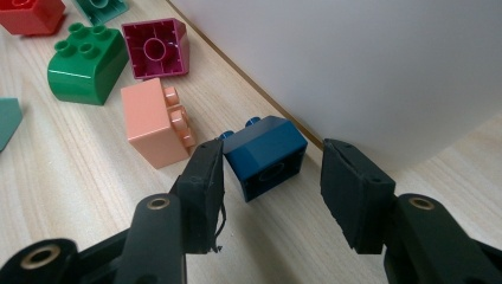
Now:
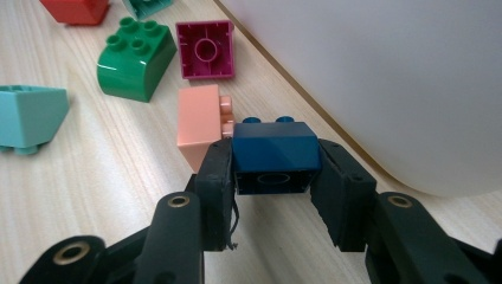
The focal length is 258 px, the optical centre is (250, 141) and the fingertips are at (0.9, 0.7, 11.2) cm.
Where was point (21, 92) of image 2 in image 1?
out of view
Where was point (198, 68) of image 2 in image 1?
[151, 68]
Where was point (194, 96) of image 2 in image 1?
[138, 91]
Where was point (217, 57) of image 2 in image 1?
[168, 56]
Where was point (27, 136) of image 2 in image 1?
out of view
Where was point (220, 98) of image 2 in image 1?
[164, 90]
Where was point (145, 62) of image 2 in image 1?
[94, 65]
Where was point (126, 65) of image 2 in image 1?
[75, 70]
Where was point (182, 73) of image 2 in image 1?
[134, 74]
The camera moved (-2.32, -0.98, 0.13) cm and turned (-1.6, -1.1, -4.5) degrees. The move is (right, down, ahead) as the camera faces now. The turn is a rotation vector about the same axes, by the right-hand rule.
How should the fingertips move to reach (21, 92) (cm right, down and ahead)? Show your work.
Match in image 1: out of view, so can't triangulate
Estimated depth ≈ 13.0 cm
Right of the camera = (x - centre x) × depth / focal length = (21 - 250) × 13.0 / 258 = -11.5 cm
Down from the camera = (y - centre y) × depth / focal length = (92 - 141) × 13.0 / 258 = -2.5 cm
From the fingertips = (right, down, depth) - fingertips = (-11.5, -2.5, 13.0) - (0.9, 0.7, 11.2) = (-12.4, -3.2, 1.8) cm
Is that point where the fingertips would close? no
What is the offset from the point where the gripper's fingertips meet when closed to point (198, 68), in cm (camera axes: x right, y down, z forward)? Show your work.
Match in image 1: (151, 68)
Lens distortion: small
With the camera's turn undone = (151, 68) rotated by (1.6, 1.1, 4.5) degrees = (162, 53)
Shift in x = 162 - 198 = -36 px
Pixels from centre = 162 - 250 = -88 px
Depth = (focal length × move right - pixels from centre × move ahead) / shift = (258 × (-2.32) - (-88) × 0.13) / (-36) = (-598.56 - (-11.44)) / (-36) = -587.12 / (-36) = 16.3 cm
Right of the camera = (x - centre x) × depth / focal length = (198 - 250) × 16.3 / 258 = -3.3 cm
Down from the camera = (y - centre y) × depth / focal length = (68 - 141) × 16.3 / 258 = -4.6 cm
From the fingertips = (right, down, depth) - fingertips = (-3.3, -4.6, 16.3) - (0.9, 0.7, 11.2) = (-4.2, -5.3, 5.1) cm
Is that point where the fingertips would close? no
